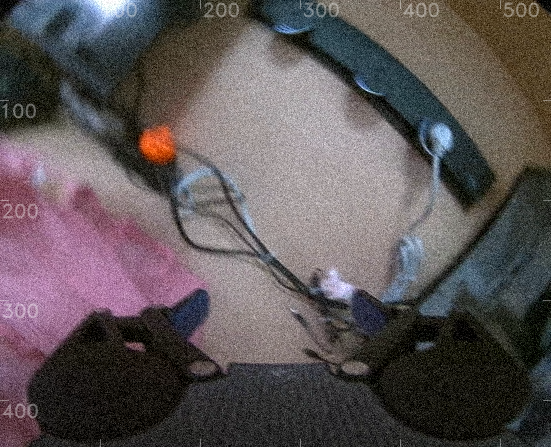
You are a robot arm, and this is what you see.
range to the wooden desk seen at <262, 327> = 30.8 cm
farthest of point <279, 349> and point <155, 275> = point <279, 349>
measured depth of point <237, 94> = 33.9 cm
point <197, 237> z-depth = 35.8 cm
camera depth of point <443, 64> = 26.8 cm
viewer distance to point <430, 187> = 34.2 cm
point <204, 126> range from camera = 36.1 cm
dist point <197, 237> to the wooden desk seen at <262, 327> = 15.7 cm
